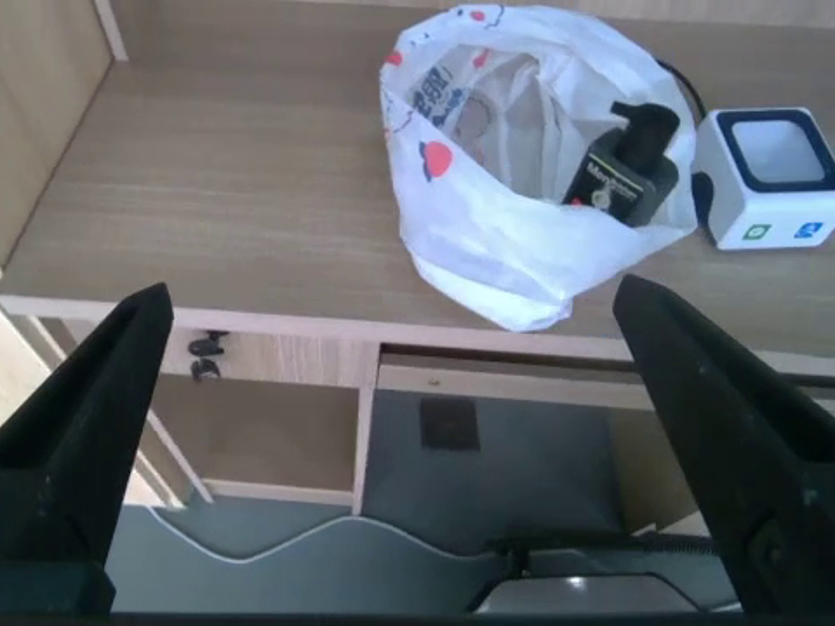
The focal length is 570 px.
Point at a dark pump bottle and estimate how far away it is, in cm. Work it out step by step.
Pixel: (623, 166)
Opposite edges: (592, 143), (675, 182)
Span in the image = √((675 − 592)² + (182 − 143)²) = 92 px
Real span ≈ 6.4 cm
Depth = focal length × real span / span in the image = 570 × 6.4 / 92 = 39.7 cm
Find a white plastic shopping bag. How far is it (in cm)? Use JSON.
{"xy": [521, 166], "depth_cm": 54.3}
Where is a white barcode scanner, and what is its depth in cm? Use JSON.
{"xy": [773, 174], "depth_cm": 46.8}
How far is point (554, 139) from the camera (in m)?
0.556
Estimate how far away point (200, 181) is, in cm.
52.8
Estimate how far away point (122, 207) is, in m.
0.508
